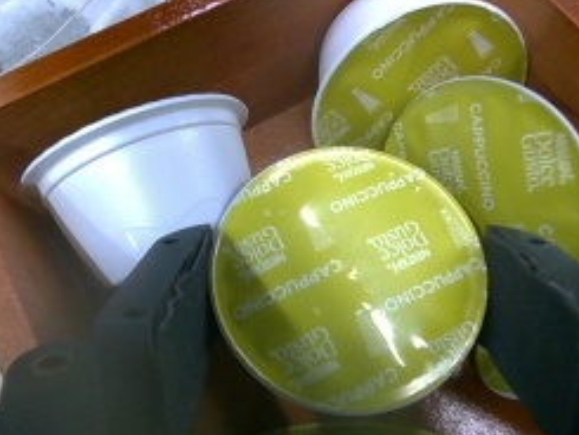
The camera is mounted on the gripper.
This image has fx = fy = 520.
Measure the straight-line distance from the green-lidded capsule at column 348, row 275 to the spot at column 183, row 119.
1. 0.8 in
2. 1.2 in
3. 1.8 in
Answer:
3
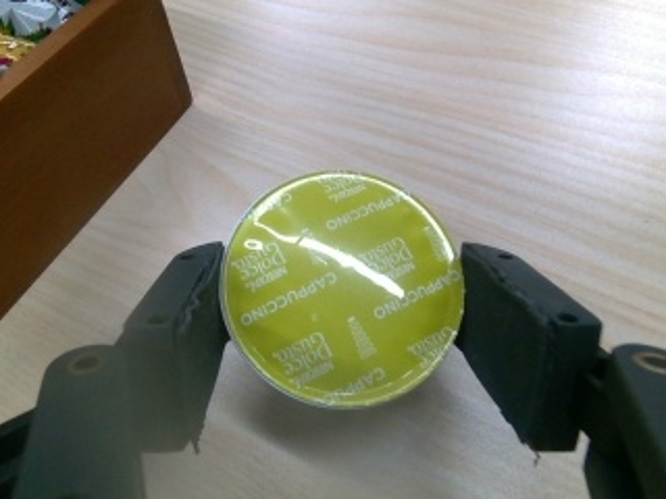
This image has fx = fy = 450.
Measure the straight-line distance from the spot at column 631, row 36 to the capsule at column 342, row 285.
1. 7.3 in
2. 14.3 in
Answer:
1
